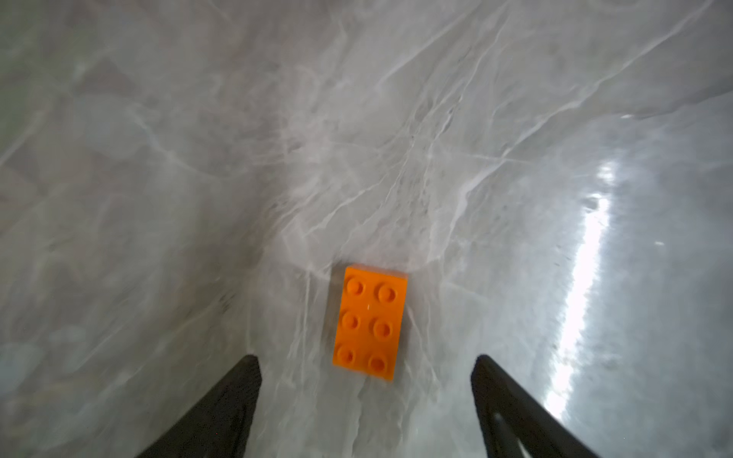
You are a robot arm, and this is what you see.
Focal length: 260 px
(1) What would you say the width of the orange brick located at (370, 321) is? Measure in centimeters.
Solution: I'd estimate 3.2 centimeters.
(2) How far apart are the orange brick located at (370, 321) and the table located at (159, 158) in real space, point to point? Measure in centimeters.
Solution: About 18.1 centimeters.
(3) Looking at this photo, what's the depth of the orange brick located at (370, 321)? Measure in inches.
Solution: Roughly 5.1 inches from the viewpoint.
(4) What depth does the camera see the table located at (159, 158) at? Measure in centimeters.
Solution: The camera is 18.1 centimeters from the table located at (159, 158).
